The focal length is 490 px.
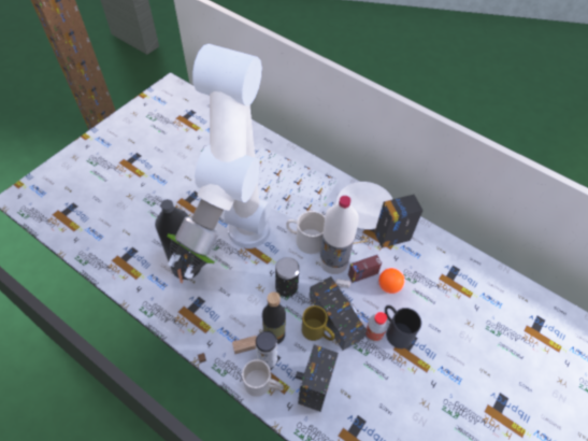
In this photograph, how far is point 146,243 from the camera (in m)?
1.502

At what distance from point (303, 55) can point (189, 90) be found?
0.539 metres

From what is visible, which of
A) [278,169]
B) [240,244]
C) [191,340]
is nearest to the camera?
[191,340]

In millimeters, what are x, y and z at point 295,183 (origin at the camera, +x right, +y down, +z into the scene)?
(4, -124, 1644)

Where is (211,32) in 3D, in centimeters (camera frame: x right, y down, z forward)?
(-29.5, -67.0, 176.5)

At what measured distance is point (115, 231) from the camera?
1.523 m

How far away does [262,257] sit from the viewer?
148.4 centimetres

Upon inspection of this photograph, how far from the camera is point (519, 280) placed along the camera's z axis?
4.791ft

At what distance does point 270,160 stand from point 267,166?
0.087ft

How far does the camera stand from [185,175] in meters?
1.651

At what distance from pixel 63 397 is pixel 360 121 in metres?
1.602

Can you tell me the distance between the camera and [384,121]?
152.9 cm

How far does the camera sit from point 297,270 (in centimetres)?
132.4

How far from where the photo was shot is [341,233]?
127.3 cm

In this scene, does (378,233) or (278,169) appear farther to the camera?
(278,169)

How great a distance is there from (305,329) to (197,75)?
2.277 ft

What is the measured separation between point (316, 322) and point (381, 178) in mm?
609

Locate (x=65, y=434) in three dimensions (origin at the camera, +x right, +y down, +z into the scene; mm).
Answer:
(-887, 827, 1952)

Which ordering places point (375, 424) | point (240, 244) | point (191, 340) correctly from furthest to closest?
point (240, 244) → point (191, 340) → point (375, 424)

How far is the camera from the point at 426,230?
1.551 meters

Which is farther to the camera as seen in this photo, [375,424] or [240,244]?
[240,244]

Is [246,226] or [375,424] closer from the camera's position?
[375,424]

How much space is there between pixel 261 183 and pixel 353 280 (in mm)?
459
